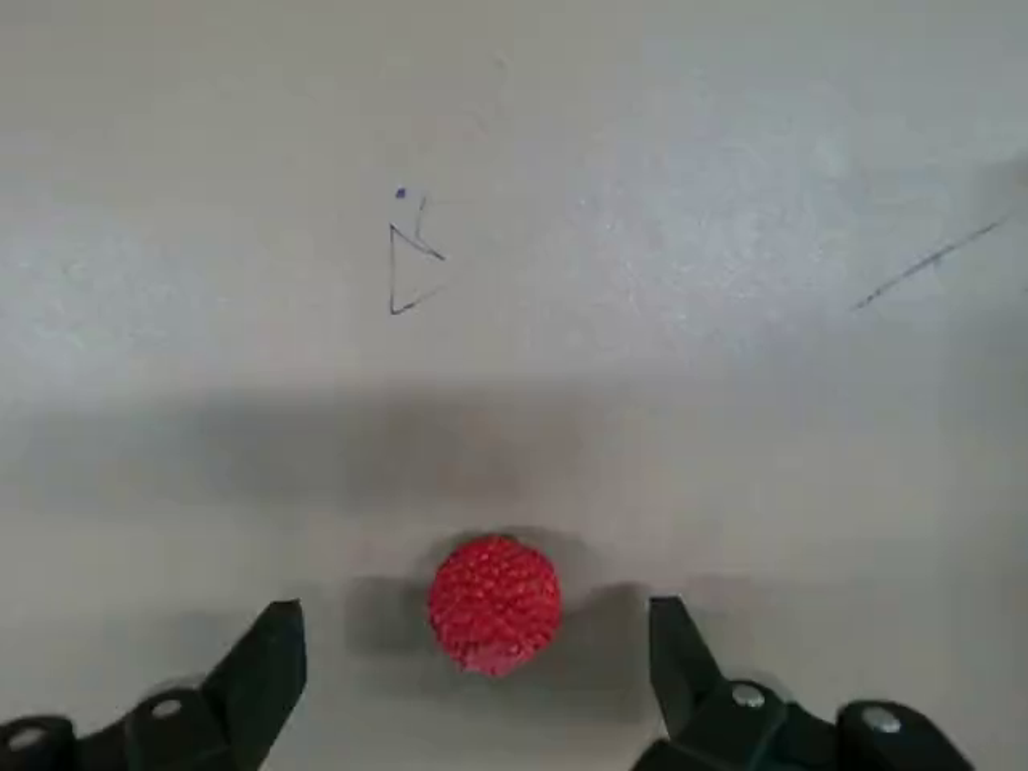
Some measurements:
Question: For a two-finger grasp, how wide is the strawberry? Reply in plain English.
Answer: It's about 32 mm across.

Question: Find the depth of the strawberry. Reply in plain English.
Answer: About 142 mm from the camera.

